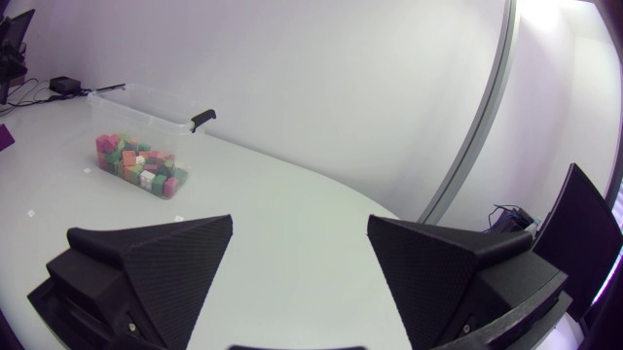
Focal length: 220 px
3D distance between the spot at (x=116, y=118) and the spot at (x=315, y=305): 49.8 cm
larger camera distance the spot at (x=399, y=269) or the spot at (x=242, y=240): the spot at (x=242, y=240)
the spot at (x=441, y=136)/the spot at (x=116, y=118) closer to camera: the spot at (x=116, y=118)
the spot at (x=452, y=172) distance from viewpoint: 61.2 cm
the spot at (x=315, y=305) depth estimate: 31.5 cm
